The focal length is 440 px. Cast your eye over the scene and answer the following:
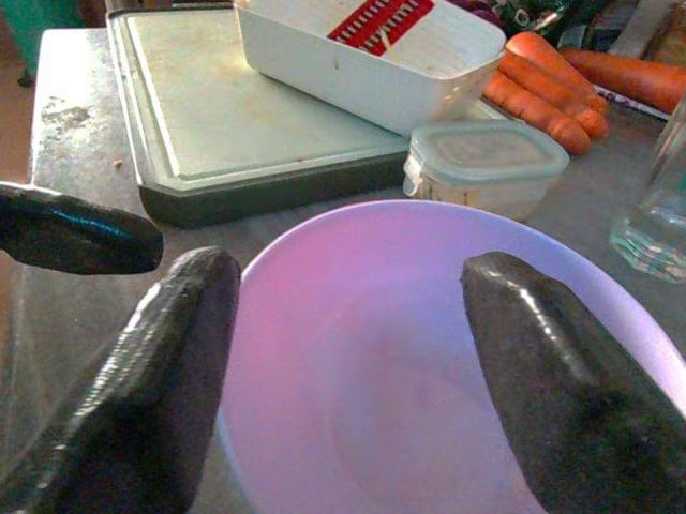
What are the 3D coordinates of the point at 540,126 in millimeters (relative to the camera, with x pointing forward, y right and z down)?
(335, 149, -94)

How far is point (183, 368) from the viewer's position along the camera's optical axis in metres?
0.063

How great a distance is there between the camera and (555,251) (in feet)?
0.534

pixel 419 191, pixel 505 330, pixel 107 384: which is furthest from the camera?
pixel 419 191

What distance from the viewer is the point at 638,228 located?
0.847ft

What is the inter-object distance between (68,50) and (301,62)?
0.883 feet

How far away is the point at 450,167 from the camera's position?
9.34 inches

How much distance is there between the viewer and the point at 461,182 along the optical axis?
0.235m

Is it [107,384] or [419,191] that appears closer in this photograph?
[107,384]

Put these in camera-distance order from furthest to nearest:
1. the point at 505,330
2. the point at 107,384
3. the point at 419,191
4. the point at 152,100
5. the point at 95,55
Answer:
the point at 95,55 → the point at 152,100 → the point at 419,191 → the point at 505,330 → the point at 107,384

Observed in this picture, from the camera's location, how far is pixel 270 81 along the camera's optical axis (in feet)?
1.132

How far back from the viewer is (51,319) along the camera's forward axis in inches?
7.47

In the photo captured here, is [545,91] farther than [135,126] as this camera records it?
Yes

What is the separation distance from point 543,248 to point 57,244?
160 millimetres

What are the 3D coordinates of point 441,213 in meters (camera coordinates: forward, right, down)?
(0.169, 0.037, -0.014)

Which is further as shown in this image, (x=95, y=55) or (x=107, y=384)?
(x=95, y=55)

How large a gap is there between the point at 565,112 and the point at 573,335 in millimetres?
342

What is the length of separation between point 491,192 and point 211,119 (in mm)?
187

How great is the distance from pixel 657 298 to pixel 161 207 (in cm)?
26.1

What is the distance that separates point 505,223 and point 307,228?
0.076 m

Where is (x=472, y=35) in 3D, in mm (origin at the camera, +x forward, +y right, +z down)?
(288, 83, -141)

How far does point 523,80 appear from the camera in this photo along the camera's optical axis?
363 millimetres

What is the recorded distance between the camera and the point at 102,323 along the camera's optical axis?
18.8cm
